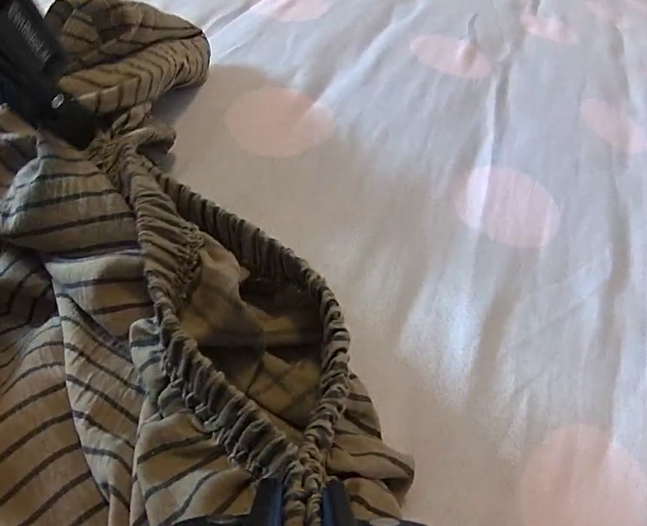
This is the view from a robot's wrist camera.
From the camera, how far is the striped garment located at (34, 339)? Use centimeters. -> The striped garment located at (34, 339) sits about 18.7 centimeters away.
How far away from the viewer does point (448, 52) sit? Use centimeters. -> About 43.7 centimeters from the camera.
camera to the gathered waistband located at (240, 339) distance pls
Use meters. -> Around 0.183 meters.
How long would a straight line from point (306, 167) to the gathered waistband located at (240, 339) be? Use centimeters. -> Straight line: 15.7 centimeters.
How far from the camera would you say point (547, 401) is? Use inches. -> The camera is 9.2 inches from point (547, 401).
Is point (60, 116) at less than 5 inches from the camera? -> No
